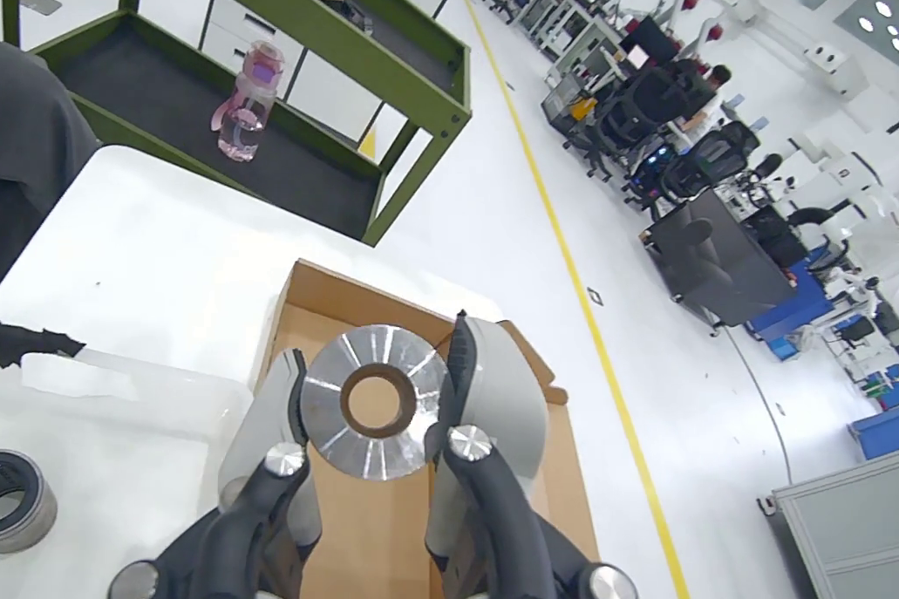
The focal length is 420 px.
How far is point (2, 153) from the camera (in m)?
0.416
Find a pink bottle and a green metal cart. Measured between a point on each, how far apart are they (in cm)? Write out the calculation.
Pink bottle: pixel (241, 118), depth ≈ 79.1 cm
Green metal cart: pixel (145, 89), depth ≈ 80.9 cm
Difference in the image plane ≈ 22.0 cm
Depth difference = 80.9 - 79.1 = 1.8 cm
Straight-line distance = sqrt(difference in the image plane^2 + depth difference^2) = sqrt(22.0^2 + 1.8^2) = 22.1 cm
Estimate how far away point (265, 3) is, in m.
0.519
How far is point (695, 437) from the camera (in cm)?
226.5
